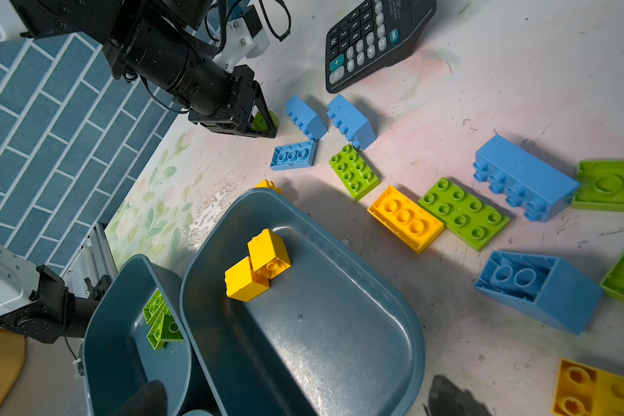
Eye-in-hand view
deeper object, the green brick at x=469, y=217 vs the yellow plate-like lego at x=587, y=392 = green brick
line length the green brick at x=469, y=217 to the yellow brick at x=398, y=212 (centimetres) = 5.6
the yellow brick at x=398, y=212 real width (centimetres) = 3.2
depth of the yellow brick at x=398, y=212 (centimetres) = 25.3
the yellow brick at x=398, y=212 maximum length (centimetres) = 6.6
